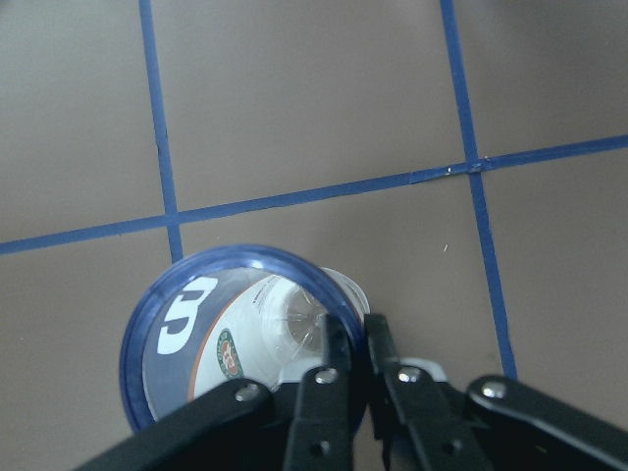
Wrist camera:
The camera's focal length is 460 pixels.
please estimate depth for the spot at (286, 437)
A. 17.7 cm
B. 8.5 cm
B

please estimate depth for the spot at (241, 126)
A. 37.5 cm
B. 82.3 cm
A

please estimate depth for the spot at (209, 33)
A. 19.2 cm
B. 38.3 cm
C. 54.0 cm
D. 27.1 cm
B

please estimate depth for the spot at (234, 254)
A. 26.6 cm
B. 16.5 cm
B

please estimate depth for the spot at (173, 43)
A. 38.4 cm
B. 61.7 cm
A

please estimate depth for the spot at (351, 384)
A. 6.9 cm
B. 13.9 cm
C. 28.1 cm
B

